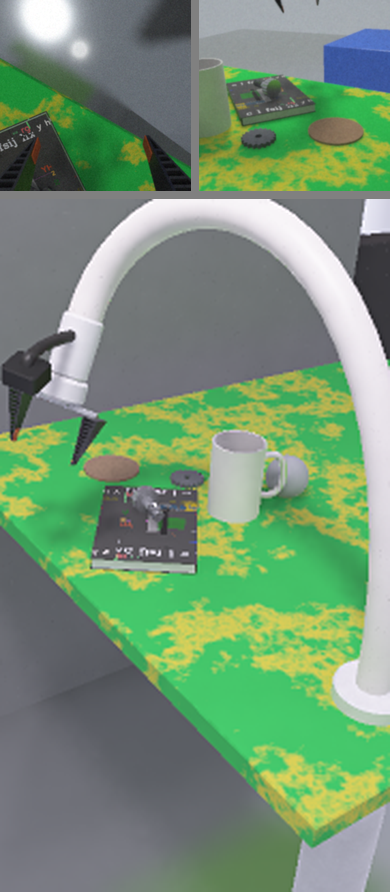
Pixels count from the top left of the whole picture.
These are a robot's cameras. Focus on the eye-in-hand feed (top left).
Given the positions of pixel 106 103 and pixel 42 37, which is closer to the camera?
pixel 42 37

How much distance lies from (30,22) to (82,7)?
306 mm

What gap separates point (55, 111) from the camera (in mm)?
288

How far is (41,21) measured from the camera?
0.922 meters

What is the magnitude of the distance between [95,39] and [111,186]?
2.776ft

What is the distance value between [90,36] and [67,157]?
84.0 cm

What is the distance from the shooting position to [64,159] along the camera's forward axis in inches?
11.53

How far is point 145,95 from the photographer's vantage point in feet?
3.765

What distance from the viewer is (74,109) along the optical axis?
0.963ft

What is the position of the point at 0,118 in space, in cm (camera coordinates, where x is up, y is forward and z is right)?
(-3.9, 27.2, -15.9)

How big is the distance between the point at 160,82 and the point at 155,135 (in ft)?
1.497

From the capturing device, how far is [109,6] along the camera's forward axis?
97.8 cm

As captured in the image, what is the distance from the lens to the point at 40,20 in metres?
0.920

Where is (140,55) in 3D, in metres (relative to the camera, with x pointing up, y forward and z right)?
(0.263, 1.079, 0.291)

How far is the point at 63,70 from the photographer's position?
1005 millimetres
